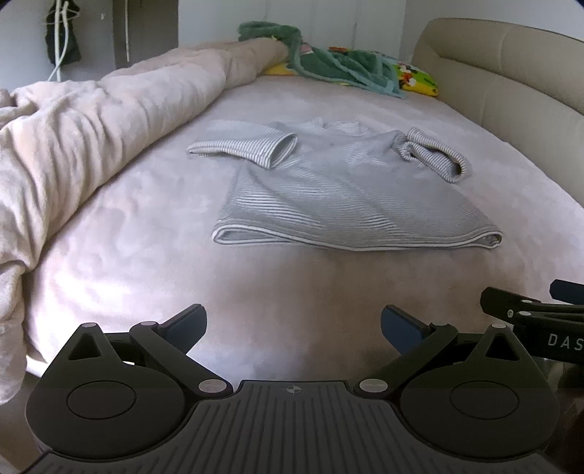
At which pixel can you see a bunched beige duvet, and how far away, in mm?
(91,120), 276 mm

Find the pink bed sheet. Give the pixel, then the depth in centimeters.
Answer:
(146,226), 25.5 centimeters

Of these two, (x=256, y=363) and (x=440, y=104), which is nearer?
(x=256, y=363)

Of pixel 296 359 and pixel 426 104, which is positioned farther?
pixel 426 104

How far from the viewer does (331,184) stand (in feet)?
1.046

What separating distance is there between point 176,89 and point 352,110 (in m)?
0.472

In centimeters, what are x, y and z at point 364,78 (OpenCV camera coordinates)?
(31.4, -72.8, 104.1)

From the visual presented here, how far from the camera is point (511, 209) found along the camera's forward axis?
14.32 inches

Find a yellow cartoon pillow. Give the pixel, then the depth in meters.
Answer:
(416, 77), 1.189 meters

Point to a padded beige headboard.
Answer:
(511,73)

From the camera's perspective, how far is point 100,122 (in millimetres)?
282

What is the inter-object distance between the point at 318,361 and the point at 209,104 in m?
0.668

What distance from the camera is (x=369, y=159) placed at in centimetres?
40.3

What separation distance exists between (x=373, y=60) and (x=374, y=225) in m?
1.264

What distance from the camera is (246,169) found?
1.060 feet

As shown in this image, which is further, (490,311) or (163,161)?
(163,161)

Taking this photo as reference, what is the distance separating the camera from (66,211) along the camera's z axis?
235 mm

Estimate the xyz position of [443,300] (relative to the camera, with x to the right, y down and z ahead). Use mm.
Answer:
(136, 55, 219)

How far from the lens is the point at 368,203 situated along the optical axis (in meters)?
0.295

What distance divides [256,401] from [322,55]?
138.9 cm

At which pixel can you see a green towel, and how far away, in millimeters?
(329, 62), 1074 millimeters

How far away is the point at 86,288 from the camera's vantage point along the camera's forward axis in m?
0.194
